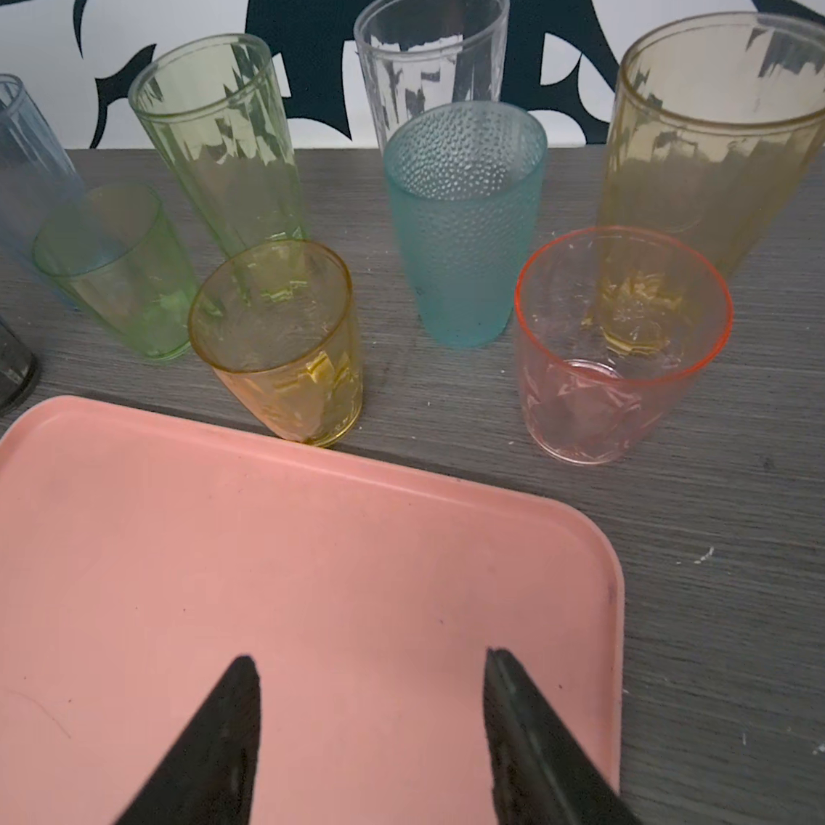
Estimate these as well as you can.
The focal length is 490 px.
Relative to the tall amber tumbler at (725, 127), does the tall green tumbler at (219, 135) belong to the background or the foreground of the shot?
the background
In standard pixel coordinates, does the tall green tumbler at (219, 135) have a larger x-coordinate than the tall amber tumbler at (725, 127)?
no
Which direction, left or right in the image, do you nudge the short green tumbler at (119, 271) to move it farther from the dimpled teal tumbler at (464, 234)?
left
If the tall amber tumbler at (725, 127) and the short green tumbler at (119, 271) exchange spots in this image, where does the tall amber tumbler at (725, 127) sit relative to the short green tumbler at (119, 271), left or right?
left
If y increases upward from the bottom of the image, is the y of the tall green tumbler at (219, 135) minus the y of the short green tumbler at (119, 271) negative or positive?
positive
To tow the tall green tumbler at (219, 135) closer to the centre of the photo, which side of it should the rope be tied to, right or left?
right
